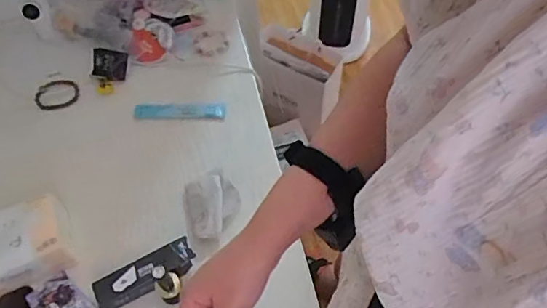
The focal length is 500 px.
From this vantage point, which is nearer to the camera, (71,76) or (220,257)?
(220,257)

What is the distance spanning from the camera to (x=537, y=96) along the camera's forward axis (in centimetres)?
21.8

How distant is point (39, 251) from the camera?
2.112 feet

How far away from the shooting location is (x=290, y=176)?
0.45 meters

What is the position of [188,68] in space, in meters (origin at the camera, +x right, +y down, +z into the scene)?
(-0.152, -0.153, 0.893)

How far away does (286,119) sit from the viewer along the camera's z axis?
1.64 m

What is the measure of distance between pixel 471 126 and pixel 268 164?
1.787 feet

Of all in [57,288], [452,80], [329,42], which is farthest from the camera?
[329,42]

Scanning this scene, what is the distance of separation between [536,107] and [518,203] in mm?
54

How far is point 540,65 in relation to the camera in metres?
0.21

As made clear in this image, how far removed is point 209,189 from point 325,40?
125.9cm

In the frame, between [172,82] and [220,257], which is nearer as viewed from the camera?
[220,257]

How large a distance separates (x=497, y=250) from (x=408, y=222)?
5.1cm

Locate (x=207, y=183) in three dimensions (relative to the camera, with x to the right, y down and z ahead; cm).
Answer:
(-9.9, 4.4, 74.7)

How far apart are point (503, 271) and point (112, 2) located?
86.9 centimetres

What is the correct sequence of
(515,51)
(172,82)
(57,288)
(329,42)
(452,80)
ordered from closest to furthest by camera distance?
(515,51)
(452,80)
(57,288)
(172,82)
(329,42)

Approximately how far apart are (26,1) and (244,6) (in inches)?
15.96

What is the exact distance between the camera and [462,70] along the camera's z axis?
0.823 ft

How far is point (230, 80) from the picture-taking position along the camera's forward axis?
88.4cm

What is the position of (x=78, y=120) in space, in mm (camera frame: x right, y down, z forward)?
(-326, -57, 832)

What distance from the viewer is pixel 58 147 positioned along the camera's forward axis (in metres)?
0.80

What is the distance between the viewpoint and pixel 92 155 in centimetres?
79.3
